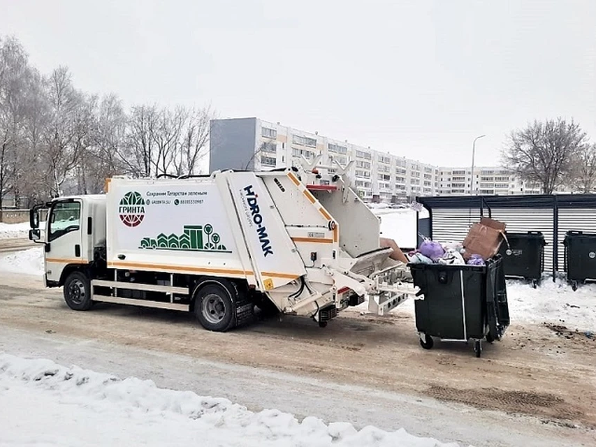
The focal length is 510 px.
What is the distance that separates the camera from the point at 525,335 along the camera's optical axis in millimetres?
7717

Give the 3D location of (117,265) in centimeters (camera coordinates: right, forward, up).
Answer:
(-317, 899, -74)

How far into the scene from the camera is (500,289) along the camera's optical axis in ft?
23.7

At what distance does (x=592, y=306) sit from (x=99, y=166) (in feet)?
135

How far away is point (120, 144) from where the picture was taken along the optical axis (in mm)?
45916

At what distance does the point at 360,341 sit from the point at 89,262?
5.20 m

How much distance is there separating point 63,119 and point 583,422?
45502 millimetres

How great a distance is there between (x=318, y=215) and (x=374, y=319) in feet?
8.65

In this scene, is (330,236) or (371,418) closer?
(371,418)

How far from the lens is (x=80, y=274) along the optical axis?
9.60 meters

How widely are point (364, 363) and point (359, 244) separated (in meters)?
2.57

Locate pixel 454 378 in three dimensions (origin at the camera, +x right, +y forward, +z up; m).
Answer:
(1.78, 5.84, -1.77)

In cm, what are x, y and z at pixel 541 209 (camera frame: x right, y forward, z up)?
(572, 1205, 34)

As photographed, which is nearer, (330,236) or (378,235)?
(330,236)

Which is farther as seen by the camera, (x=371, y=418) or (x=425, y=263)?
(x=425, y=263)

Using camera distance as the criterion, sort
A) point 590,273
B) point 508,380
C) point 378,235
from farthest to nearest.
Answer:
point 590,273 > point 378,235 > point 508,380

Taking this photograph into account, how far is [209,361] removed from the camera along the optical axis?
654cm

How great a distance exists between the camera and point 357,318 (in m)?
9.01

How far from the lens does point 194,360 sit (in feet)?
21.5

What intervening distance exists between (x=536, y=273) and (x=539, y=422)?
7149mm

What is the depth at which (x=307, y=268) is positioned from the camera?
7.33 metres

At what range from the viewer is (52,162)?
1540 inches

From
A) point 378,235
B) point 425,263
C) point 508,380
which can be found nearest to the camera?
point 508,380
